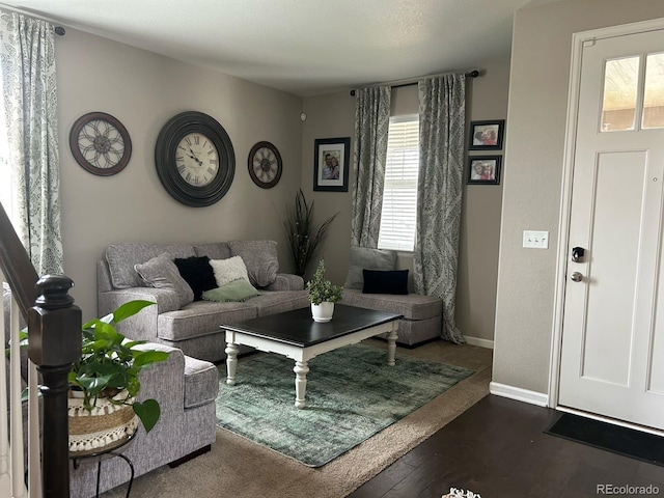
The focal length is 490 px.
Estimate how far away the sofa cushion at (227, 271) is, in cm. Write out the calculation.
Edge pixels: (213, 274), (247, 269)
Actual span ≈ 32.2 cm
Span in the image = sqrt((247 - 213)^2 + (274 - 269)^2) = 34 px
Distance = focal length * actual span / span in the image = 490 * 32.2 / 34 = 464.1 cm
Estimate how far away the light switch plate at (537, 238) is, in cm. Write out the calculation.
Edge pixels: (522, 239), (548, 239)
Actual span ≈ 18.0 cm
Span in the image = 548 - 522 = 26 px
Distance = focal length * actual span / span in the image = 490 * 18.0 / 26 = 339.2 cm
